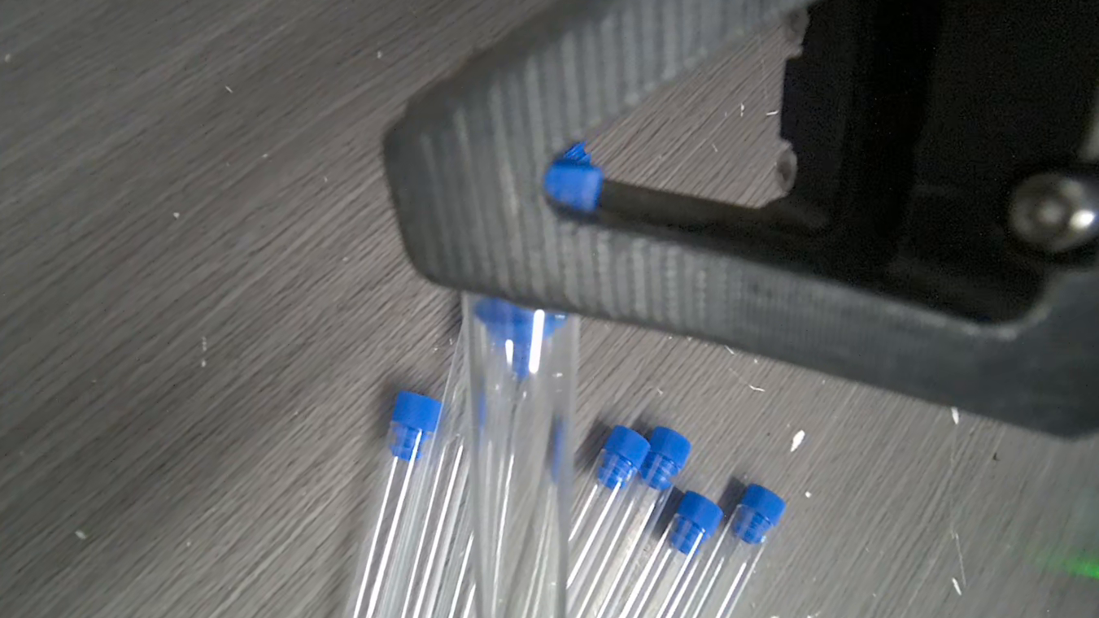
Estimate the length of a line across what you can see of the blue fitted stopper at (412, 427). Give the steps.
Physical size ≈ 2.2 cm
Endpoints: (405, 459), (421, 395)
Size in the image = √((421 − 405)² + (459 − 395)²) = 66 px
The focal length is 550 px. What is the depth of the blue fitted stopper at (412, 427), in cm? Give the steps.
Depth = focal length × physical size / size in the image = 550 × 2.2 / 66 = 18.3 cm
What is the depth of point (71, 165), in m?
0.167
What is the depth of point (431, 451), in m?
0.193
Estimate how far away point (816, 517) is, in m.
0.245
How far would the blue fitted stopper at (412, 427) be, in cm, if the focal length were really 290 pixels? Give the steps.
Depth = focal length × physical size / size in the image = 290 × 2.2 / 66 = 9.7 cm
